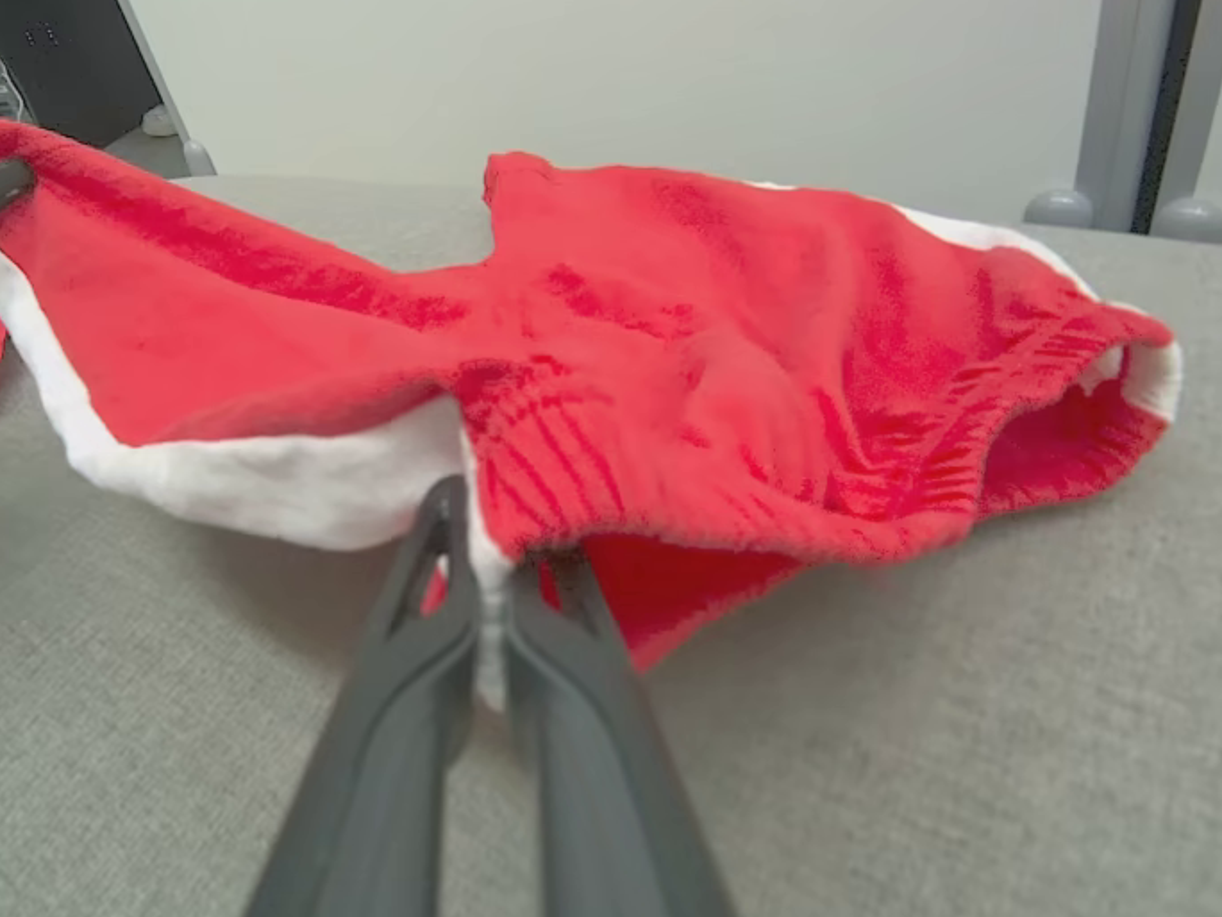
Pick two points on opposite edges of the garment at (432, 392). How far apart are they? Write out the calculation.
Physical size ≈ 28.0 cm
Edges: (18, 347), (1127, 470)
Size in the image = √((1127 − 18)² + (470 − 347)²) = 1116 px
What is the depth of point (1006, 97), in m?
0.522
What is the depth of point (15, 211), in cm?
26.8
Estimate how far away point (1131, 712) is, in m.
0.156
